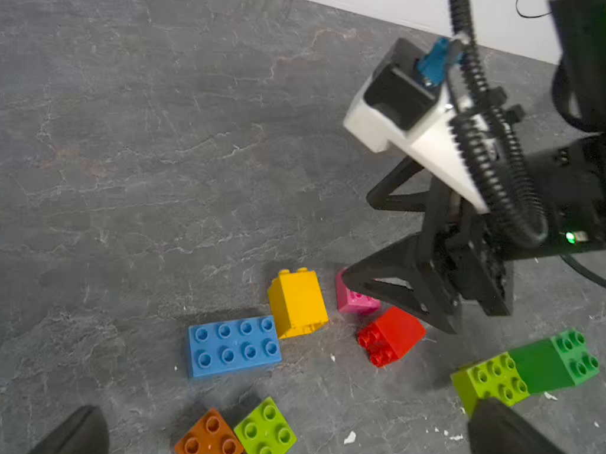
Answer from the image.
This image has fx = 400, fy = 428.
From the tips of the fingers, how far is it to the yellow brick near <294, 291>?
Answer:
208 mm
How far is it, along the gripper's heading, from the fingertips to the lime green brick near <486, 380>?
Answer:
143 mm
Can you confirm the blue brick near <235, 345> lies to the right of the end effector?
Answer:
no
Tell me whether the lime green brick near <486, 380> sits left of the fingers.
Answer:
no
Given the gripper's current pointing direction, how far ahead of the fingertips is the blue brick near <235, 345>?
Answer:
145 mm
